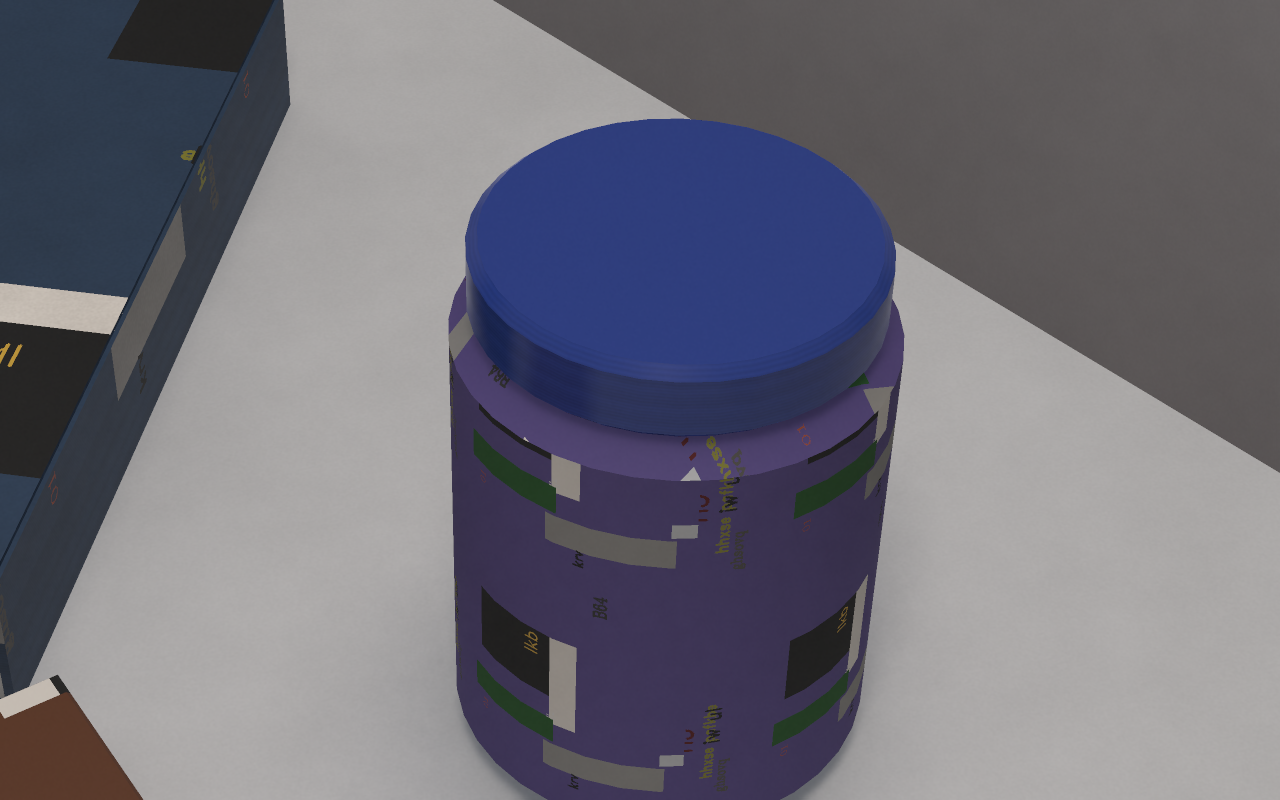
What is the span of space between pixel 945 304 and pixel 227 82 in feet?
0.57

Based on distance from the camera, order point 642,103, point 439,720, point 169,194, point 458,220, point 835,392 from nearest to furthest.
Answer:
point 835,392 < point 439,720 < point 169,194 < point 458,220 < point 642,103

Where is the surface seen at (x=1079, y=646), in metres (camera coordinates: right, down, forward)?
(0.088, 0.049, 0.511)

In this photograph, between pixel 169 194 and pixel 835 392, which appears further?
pixel 169 194

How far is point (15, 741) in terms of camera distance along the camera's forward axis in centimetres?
45.6

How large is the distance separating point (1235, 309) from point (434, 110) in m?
0.27

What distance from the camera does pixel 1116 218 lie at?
79.6 cm

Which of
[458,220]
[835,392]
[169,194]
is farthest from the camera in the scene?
[458,220]

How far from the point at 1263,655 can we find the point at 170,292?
245 millimetres

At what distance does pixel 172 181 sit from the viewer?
564 millimetres

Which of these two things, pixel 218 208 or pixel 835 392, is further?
pixel 218 208

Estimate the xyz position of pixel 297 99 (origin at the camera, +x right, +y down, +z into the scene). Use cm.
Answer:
(-8.7, -7.7, 65.0)

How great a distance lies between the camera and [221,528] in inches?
20.83

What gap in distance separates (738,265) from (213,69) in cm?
22.0

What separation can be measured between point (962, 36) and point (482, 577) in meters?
0.41

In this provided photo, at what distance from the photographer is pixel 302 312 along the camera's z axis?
0.58 m

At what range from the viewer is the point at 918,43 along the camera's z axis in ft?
2.71

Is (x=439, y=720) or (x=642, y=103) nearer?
(x=439, y=720)

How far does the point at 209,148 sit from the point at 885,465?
0.21m

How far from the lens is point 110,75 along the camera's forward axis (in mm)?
595

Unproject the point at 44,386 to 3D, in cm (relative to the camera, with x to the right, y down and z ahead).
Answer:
(-11.9, -0.3, 50.9)

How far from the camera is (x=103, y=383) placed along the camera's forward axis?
0.52m

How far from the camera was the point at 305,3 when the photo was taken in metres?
0.68
